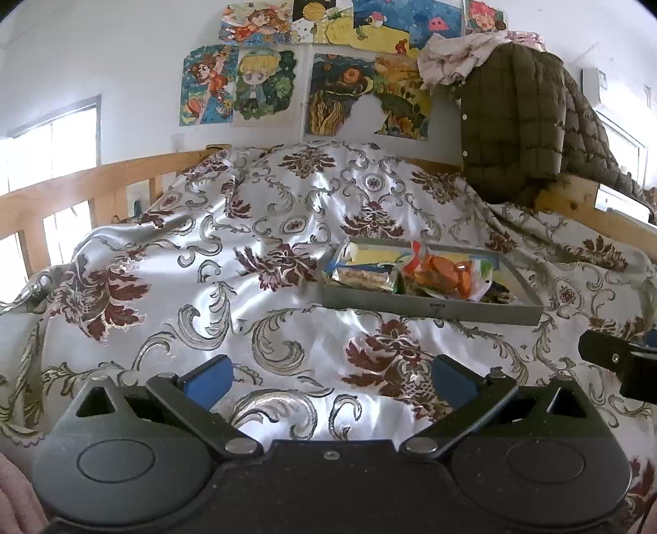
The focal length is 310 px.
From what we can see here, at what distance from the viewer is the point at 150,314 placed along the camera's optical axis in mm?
271

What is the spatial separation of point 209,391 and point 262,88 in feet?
4.230

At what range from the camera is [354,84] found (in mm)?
1071

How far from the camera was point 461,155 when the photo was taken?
1.218 metres

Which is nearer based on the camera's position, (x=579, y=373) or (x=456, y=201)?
(x=579, y=373)

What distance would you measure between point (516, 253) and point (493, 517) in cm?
72.2

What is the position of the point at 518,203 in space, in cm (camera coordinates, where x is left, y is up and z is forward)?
(-59.4, 25.8, 83.2)

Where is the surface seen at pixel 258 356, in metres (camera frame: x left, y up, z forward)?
(0.079, -0.078, 0.318)

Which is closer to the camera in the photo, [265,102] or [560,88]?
[560,88]

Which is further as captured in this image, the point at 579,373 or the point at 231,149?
the point at 231,149

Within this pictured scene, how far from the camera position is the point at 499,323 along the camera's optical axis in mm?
413

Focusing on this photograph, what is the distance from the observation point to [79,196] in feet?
1.210

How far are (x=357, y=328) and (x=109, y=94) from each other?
1.569m

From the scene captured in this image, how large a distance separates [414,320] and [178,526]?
403 millimetres

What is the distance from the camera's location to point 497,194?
2.880 feet

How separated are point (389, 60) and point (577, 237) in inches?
39.82

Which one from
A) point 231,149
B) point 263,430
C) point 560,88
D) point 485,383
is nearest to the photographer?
point 485,383

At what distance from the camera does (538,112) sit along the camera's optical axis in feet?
2.178

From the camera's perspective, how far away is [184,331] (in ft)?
0.931

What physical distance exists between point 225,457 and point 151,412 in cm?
3.7

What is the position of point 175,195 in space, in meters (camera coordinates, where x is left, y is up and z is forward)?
(0.374, 0.210, 0.641)

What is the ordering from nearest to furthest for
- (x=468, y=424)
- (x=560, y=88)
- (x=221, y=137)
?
(x=468, y=424) < (x=560, y=88) < (x=221, y=137)

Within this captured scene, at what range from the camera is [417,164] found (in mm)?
1165
